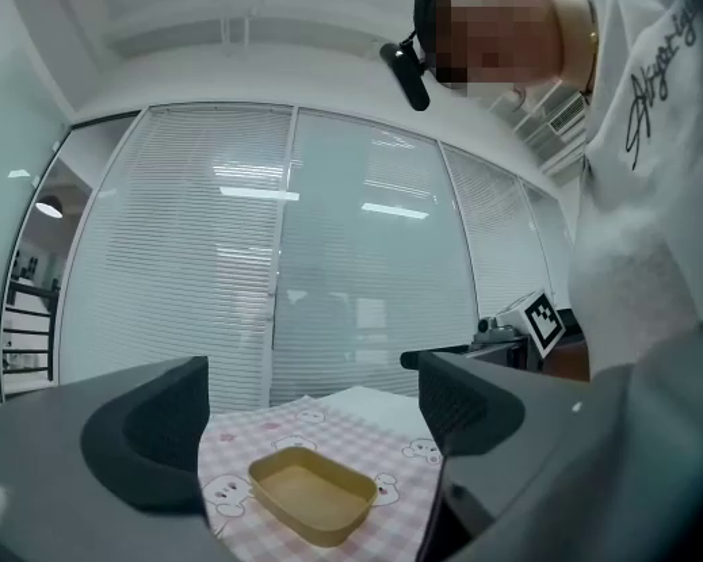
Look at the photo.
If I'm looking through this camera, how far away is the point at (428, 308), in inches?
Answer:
39.8in
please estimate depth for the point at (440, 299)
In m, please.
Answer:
1.044m
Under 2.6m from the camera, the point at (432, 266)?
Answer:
yes
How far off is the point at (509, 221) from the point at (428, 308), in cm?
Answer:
118.6cm
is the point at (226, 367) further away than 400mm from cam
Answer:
yes
